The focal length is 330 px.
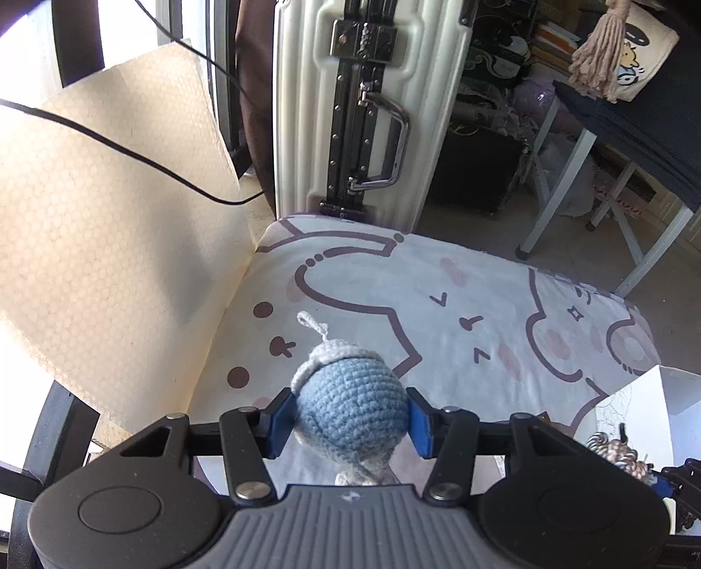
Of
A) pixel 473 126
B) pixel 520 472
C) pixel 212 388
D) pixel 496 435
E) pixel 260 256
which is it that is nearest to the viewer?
pixel 520 472

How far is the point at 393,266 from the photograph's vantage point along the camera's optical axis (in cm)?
41.4

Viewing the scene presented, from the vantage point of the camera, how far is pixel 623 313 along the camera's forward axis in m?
0.430

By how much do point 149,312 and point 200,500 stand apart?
9.81 inches

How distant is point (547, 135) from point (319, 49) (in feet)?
3.020

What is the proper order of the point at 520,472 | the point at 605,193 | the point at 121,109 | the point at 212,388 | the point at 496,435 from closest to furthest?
the point at 520,472 → the point at 496,435 → the point at 121,109 → the point at 212,388 → the point at 605,193

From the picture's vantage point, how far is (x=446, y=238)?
721 mm

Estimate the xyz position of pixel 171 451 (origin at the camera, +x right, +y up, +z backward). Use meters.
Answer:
(-0.046, -0.034, -0.071)

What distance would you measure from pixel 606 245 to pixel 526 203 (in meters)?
0.348

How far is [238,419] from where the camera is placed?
94mm

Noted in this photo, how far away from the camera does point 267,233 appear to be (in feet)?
1.479

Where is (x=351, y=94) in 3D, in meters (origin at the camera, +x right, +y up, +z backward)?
(0.002, 0.268, -0.323)

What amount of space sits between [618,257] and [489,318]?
916mm

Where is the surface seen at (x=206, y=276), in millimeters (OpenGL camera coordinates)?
(-158, 47, -333)

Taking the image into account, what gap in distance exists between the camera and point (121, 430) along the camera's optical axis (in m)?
0.311

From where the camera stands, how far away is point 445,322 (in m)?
0.377

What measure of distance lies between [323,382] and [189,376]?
0.821 feet

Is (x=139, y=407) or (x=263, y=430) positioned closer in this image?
(x=263, y=430)

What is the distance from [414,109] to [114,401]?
0.434 meters

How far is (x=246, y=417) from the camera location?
98 mm

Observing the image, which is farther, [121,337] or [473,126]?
[473,126]

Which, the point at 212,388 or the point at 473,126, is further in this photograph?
the point at 473,126

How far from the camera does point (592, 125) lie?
41.2cm
